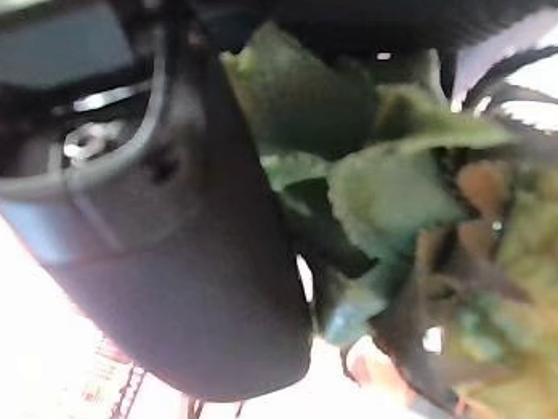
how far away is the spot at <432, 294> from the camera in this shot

82 mm

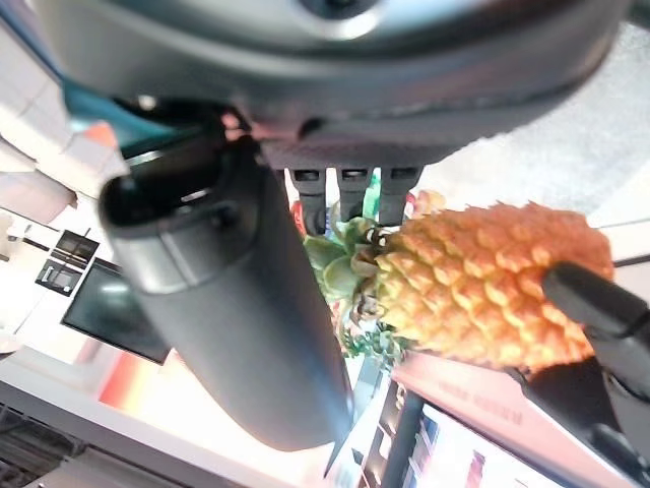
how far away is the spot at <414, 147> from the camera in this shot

71 mm

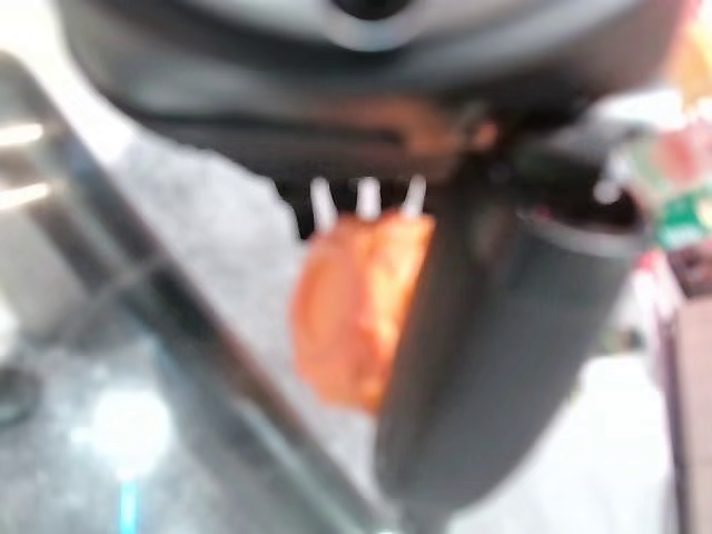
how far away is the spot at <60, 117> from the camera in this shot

151 mm

